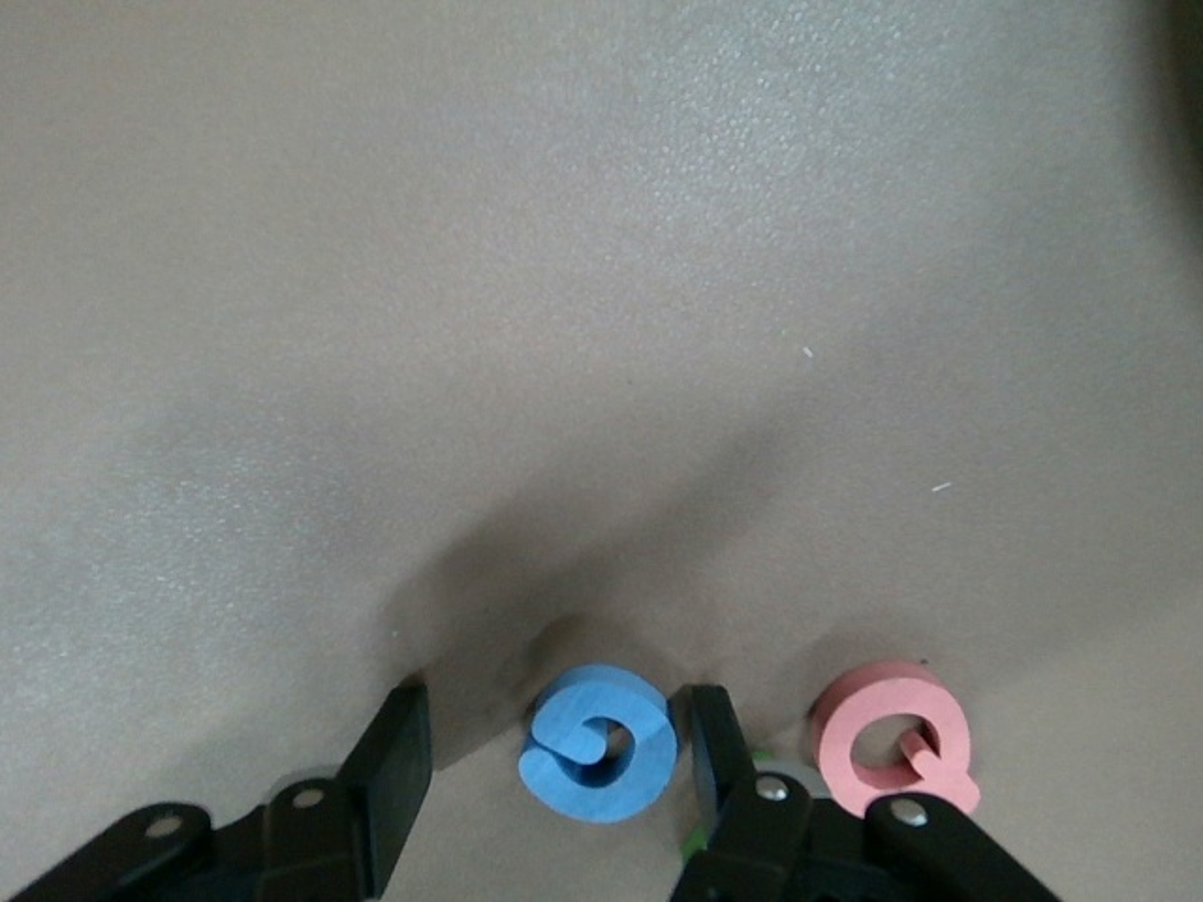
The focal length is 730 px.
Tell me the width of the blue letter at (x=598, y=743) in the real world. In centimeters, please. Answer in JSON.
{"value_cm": 3}

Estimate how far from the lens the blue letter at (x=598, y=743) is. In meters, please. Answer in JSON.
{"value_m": 0.15}

